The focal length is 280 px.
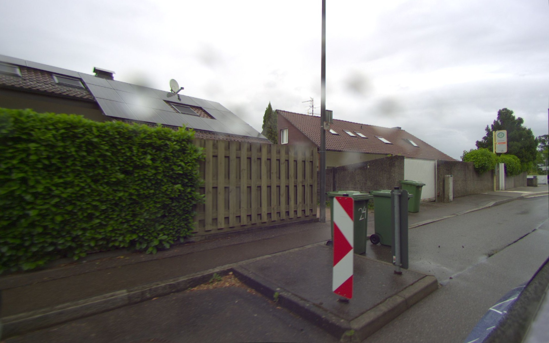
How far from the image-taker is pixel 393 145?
1034 inches

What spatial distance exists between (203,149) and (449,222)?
274 inches

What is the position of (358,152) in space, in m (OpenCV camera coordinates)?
(6.97, -1.19, 22.53)

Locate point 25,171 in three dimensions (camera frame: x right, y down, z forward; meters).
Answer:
(-3.10, 0.04, 3.59)

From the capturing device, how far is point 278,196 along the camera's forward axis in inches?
261

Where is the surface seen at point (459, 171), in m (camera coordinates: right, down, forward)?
(9.24, 0.13, 13.91)

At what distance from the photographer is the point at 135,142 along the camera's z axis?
4500mm

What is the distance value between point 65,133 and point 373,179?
391 inches

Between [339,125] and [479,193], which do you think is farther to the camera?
[339,125]

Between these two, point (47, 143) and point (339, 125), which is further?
point (339, 125)

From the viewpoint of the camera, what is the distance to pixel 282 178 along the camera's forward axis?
6.68 metres

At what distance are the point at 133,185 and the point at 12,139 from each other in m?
1.54

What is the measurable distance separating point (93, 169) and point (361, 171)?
32.1 feet

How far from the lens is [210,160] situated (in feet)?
18.0

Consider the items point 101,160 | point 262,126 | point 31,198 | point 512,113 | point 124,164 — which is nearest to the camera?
point 31,198

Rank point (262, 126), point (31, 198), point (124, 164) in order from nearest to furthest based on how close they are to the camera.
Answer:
1. point (31, 198)
2. point (124, 164)
3. point (262, 126)

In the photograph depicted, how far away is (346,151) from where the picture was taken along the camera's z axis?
21.8 metres

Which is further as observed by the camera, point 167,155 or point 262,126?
point 262,126

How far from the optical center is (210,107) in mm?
16404

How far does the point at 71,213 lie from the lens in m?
3.93

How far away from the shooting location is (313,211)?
24.0 ft

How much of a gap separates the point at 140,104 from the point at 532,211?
15959mm

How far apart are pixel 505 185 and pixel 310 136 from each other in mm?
13843
